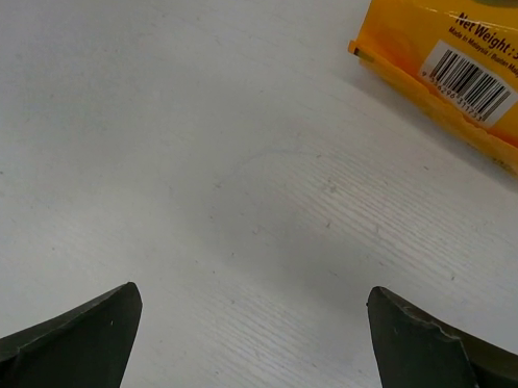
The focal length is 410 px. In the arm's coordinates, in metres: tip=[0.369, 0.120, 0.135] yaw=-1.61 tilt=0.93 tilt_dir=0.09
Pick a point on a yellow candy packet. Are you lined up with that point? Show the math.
Yellow candy packet: pixel (504, 68)
Where the gripper would land if lowered vertically: (292, 281)
Offset right in the image ≈ 0.104 m
Offset up in the image ≈ 0.100 m
Image right, in the arm's axes = (cos(yaw), sin(yaw)) = (cos(-1.61), sin(-1.61)) = (-0.039, -0.999)
Image up, in the arm's axes = (-sin(yaw), cos(yaw)) = (0.999, -0.039)
Move = offset right * image right + offset up * image up = 0.104 * (-0.039, -0.999) + 0.100 * (0.999, -0.039) = (0.096, -0.108) m
Goal = tip + move = (0.369, 0.120) + (0.096, -0.108) = (0.465, 0.012) m
Distance to move = sqrt(0.096^2 + (-0.108)^2) = 0.144 m
Lined up (within 0.02 m)? 0.144 >= 0.02, so no
